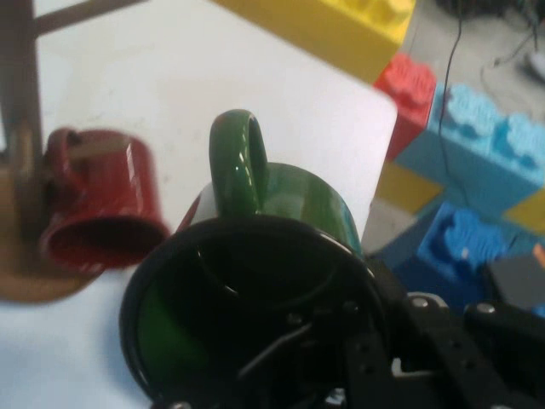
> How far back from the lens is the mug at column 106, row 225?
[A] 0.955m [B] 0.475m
[B]
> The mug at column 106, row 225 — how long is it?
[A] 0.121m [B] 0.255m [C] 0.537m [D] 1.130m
[A]
